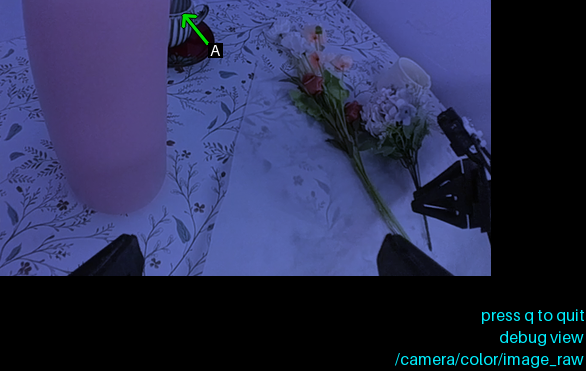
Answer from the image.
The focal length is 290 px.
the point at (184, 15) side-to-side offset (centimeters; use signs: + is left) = +12
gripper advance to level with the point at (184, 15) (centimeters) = 38
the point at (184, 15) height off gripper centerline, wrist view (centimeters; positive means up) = +3
